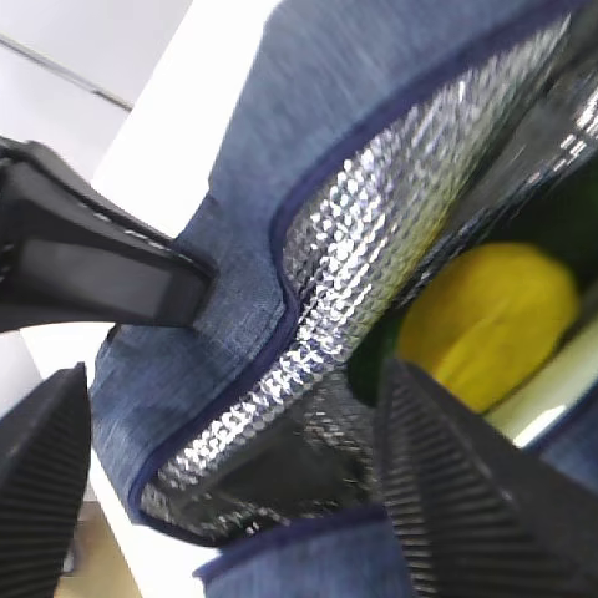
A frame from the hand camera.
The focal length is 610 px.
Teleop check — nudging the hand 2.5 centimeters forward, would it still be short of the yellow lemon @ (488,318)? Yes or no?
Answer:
Yes.
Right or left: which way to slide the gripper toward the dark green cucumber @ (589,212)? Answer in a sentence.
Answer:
Relative to the gripper, the dark green cucumber @ (589,212) is on the right.
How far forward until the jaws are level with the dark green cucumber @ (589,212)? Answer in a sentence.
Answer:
Measured along the approach axis, the fingertips are short of the dark green cucumber @ (589,212) by 10.1 centimeters.
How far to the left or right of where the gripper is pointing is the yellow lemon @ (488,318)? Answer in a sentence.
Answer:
Seen from the wrist camera, the yellow lemon @ (488,318) is offset from the fingertips by 7.7 centimeters to the right.
